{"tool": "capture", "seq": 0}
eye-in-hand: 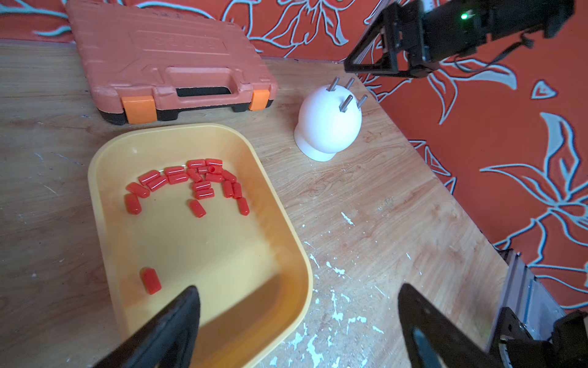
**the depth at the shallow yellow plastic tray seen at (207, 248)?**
0.257 m or so.

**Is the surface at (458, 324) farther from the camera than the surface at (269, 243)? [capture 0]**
yes

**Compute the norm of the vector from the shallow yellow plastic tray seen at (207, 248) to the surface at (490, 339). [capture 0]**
Straight line: 0.520 m.

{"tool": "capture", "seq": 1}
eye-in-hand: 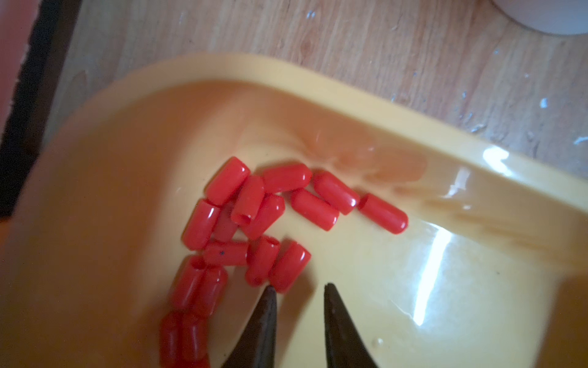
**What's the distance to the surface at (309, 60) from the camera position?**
About 0.107 m from the camera.

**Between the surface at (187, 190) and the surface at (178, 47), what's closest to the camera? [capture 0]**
The surface at (187, 190) is nearer the lens.

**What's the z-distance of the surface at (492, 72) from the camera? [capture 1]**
Roughly 0.104 m from the viewpoint.

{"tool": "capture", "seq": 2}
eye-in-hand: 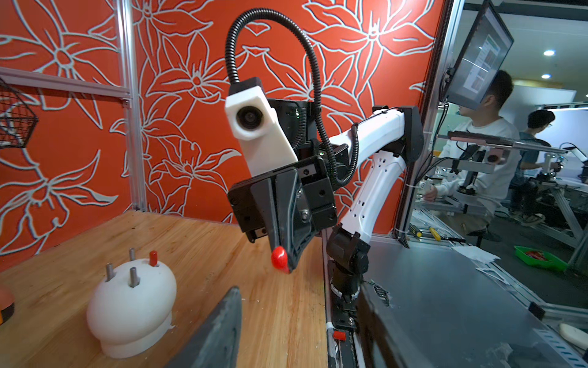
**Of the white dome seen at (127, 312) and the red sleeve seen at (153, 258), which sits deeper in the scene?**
It's the red sleeve.

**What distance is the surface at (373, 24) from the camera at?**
That's 0.646 m.

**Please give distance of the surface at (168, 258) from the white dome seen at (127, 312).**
0.257 m

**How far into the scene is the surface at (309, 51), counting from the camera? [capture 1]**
Roughly 0.107 m.

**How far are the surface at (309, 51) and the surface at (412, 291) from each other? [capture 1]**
I get 0.127 m.

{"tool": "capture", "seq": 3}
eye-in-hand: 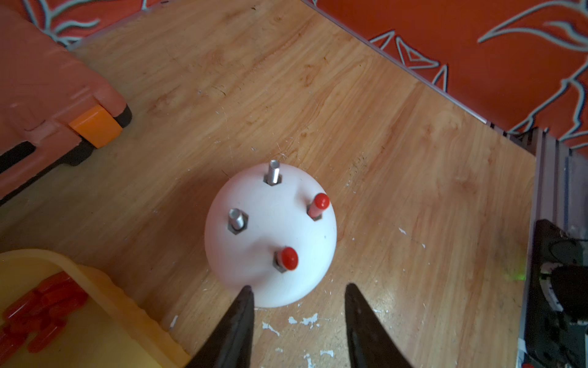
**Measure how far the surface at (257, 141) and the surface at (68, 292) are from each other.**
Best guess: 0.239 m.

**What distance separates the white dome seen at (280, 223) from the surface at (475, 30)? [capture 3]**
They're about 0.524 m apart.

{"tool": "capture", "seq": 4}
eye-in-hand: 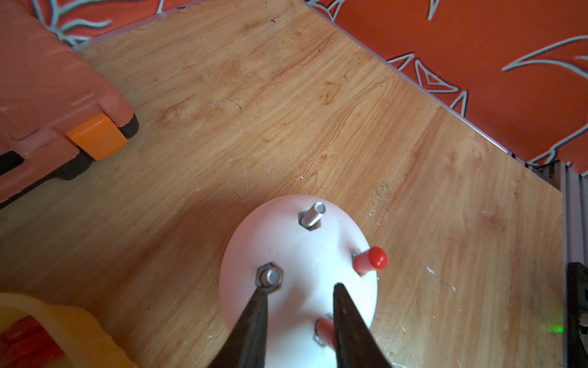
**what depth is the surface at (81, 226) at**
0.197 m from the camera.

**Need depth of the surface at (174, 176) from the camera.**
Roughly 0.236 m.

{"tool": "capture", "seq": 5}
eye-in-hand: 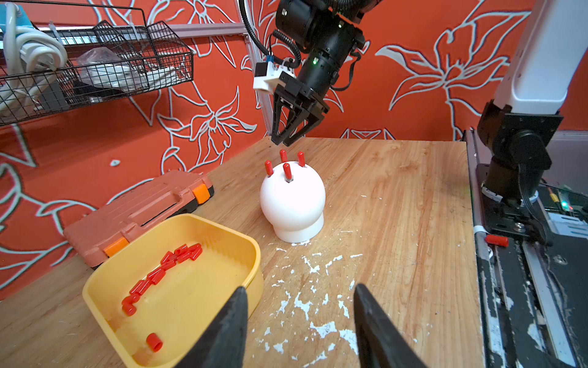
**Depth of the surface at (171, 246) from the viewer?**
Maybe 0.393 m.

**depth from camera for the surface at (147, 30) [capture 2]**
Looks like 0.703 m.

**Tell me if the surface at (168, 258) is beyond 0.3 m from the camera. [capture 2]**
yes

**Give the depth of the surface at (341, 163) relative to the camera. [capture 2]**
0.310 m.

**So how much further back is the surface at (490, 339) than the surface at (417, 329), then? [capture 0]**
0.298 m more distance.

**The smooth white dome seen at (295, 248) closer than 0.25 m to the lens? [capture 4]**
yes

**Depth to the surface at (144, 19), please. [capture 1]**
Somewhere near 0.111 m.

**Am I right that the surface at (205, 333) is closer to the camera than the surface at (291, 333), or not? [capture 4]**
no

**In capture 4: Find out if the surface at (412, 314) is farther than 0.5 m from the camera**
no

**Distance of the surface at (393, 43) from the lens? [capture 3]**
Roughly 0.488 m.

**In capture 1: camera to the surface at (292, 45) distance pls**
0.108 m, roughly.

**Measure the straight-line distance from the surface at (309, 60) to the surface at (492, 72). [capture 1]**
That's roughly 0.093 m.

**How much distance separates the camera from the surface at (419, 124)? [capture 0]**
Its depth is about 0.679 m.

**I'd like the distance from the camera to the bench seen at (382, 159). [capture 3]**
Its depth is about 0.329 m.

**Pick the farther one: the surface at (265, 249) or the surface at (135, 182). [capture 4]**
The surface at (135, 182) is deeper.

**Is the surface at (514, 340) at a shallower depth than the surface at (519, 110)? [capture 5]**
yes

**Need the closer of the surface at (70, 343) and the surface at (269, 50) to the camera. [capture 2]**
The surface at (70, 343), I think.

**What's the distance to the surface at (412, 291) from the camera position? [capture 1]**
Roughly 0.106 m.

